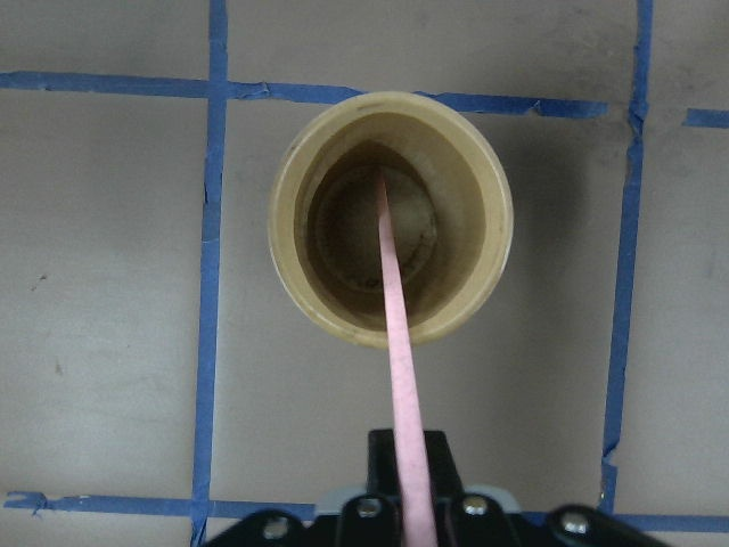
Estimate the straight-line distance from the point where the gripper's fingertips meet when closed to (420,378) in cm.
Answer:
14.7

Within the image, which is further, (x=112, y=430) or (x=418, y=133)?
(x=112, y=430)

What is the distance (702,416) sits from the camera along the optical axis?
12.25 inches

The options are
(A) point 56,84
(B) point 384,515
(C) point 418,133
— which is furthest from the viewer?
(A) point 56,84

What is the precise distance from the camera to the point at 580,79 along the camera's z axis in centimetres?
29.8

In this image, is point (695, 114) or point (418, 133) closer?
point (418, 133)

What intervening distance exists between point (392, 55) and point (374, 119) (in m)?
0.130

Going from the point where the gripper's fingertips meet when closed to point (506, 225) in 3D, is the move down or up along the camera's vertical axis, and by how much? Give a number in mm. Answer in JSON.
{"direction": "up", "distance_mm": 75}

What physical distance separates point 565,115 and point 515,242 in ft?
0.252

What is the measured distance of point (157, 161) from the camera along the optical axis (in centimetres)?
29.4

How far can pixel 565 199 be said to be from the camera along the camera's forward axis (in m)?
0.301

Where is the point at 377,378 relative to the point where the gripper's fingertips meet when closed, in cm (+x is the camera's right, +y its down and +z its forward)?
(-0.7, 0.3, 14.5)

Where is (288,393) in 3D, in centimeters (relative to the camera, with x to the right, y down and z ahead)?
(-4.8, 7.1, 30.4)

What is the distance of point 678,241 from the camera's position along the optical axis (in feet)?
0.999

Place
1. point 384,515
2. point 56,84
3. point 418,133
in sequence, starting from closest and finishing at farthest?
point 384,515
point 418,133
point 56,84

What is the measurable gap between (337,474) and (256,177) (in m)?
0.178

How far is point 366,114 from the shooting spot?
176 millimetres

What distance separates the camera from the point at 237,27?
0.956ft

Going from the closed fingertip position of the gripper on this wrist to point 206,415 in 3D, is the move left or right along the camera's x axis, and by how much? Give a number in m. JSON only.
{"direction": "left", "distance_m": 0.106}

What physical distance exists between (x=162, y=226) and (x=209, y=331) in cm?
6.5

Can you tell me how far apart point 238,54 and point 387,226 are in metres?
0.138

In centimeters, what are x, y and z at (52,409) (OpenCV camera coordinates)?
(-18.3, 8.0, 30.1)

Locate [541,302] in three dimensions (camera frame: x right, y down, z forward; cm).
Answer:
(9.9, 1.9, 30.5)

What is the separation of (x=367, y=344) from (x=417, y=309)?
0.044 meters

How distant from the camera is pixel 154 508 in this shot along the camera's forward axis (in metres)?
0.306

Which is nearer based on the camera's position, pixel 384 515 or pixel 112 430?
pixel 384 515

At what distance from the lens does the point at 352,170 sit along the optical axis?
0.943 feet
